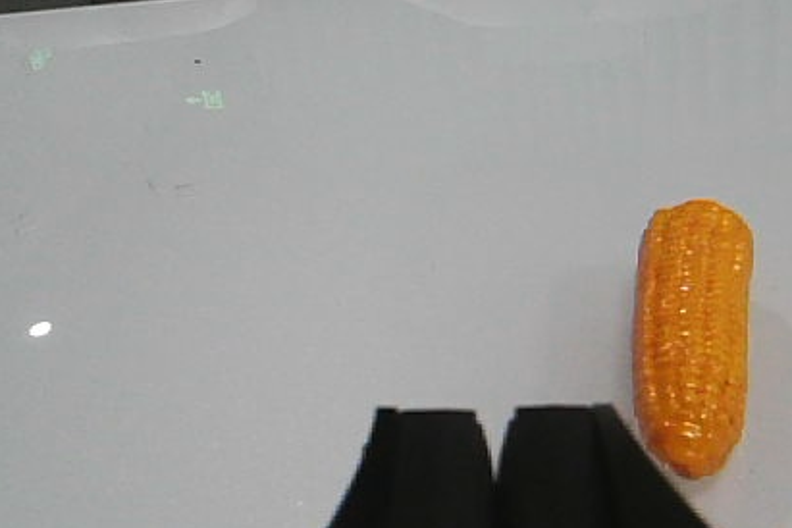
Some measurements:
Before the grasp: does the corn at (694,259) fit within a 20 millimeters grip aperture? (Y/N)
N
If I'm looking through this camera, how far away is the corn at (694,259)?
0.367 meters
